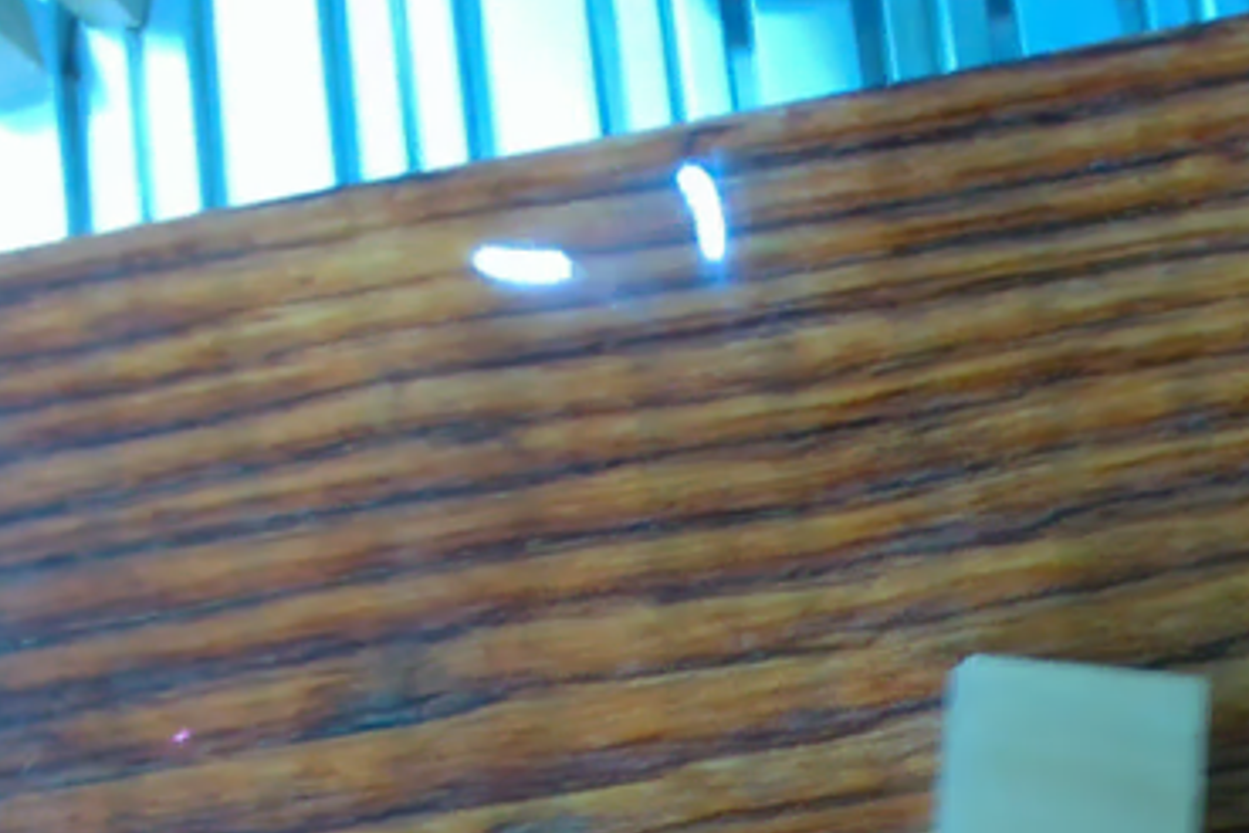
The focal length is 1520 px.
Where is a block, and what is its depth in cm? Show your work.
Pixel: (1078, 739)
Endpoints: (943, 770), (1202, 796)
Size in pixels = √((1202 − 943)² + (796 − 770)²) = 260 px
Real size ≈ 6.5 cm
Depth = focal length × real size / size in pixels = 1520 × 6.5 / 260 = 38.0 cm
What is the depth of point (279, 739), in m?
0.438
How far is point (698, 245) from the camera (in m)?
0.455
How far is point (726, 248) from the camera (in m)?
0.455
